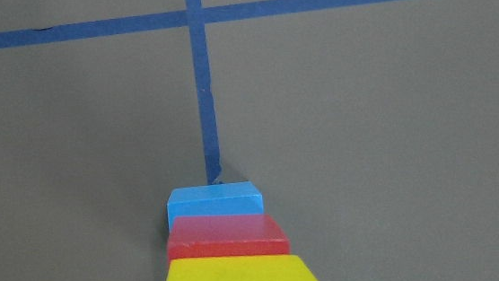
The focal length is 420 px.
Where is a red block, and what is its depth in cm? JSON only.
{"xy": [242, 234], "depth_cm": 18.3}
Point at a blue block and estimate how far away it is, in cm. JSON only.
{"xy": [232, 198], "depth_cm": 21.7}
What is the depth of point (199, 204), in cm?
21.6
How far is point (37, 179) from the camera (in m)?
0.263
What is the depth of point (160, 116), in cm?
26.4
